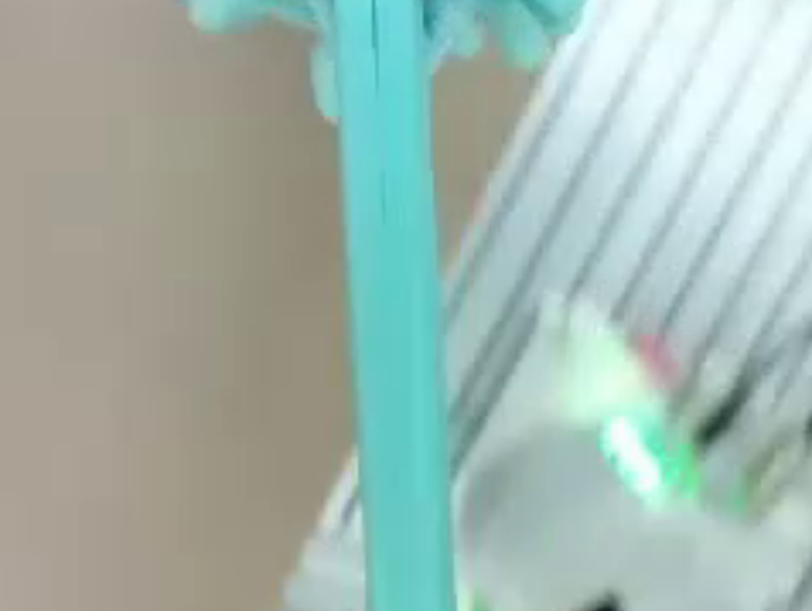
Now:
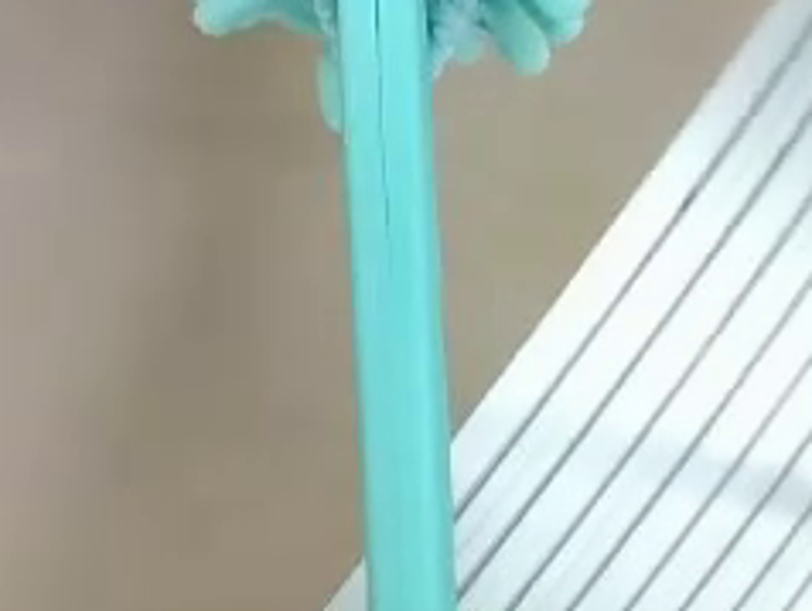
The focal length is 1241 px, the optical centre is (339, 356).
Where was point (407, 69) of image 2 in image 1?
moved
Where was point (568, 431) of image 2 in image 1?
out of view
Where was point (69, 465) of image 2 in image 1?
[248, 39]
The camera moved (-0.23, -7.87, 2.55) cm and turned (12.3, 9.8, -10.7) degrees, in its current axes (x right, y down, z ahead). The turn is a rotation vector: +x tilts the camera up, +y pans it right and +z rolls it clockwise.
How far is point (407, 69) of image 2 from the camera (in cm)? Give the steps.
Same point in image 1: it moved, so can't triangulate
Depth ≈ 12.6 cm
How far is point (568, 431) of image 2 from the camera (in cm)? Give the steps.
Same point in image 1: out of view, so can't triangulate
Depth ≈ 66.3 cm
